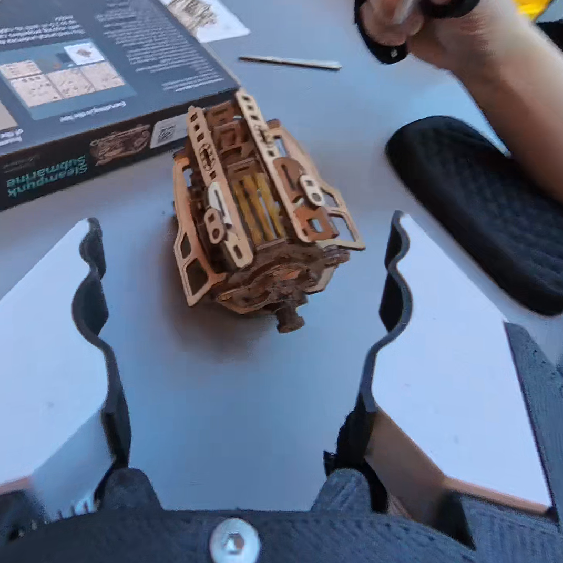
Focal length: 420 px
[request] Point (x=444, y=146) is how far from the camera?
[reply] 35.1 cm.
[request] Please determine whether point (x=28, y=437) is closer to the camera than point (x=7, y=201). Return a boolean.
[reply] True
[request] What distance separates point (x=442, y=30) from the camera?
[reply] 28.1 cm.
